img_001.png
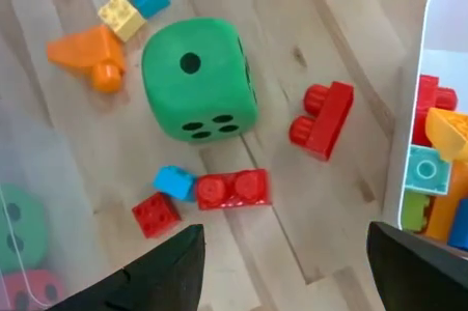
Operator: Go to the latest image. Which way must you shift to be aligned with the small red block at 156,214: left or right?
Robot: left
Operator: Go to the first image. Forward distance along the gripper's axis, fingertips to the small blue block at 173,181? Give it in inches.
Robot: 7.1
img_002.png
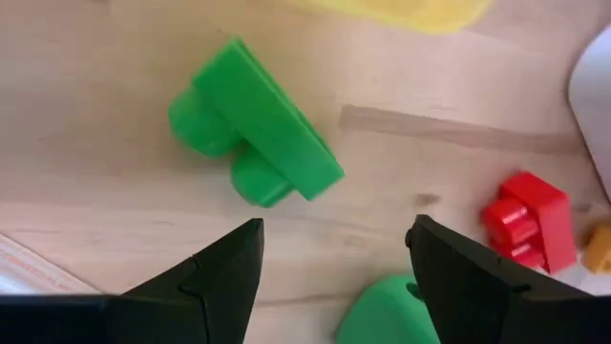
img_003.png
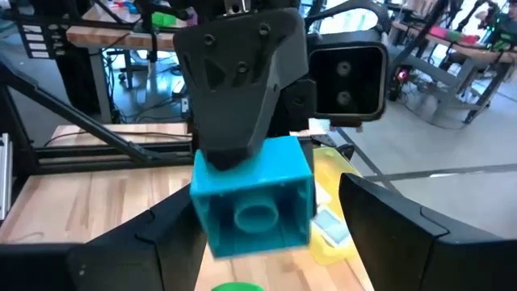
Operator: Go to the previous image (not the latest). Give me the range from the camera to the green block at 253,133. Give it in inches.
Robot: 4.2
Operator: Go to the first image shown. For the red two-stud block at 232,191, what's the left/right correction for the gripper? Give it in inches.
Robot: left by 1.4
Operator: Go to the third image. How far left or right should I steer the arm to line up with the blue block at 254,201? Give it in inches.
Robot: left by 0.4
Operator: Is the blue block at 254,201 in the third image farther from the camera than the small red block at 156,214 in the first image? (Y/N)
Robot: N
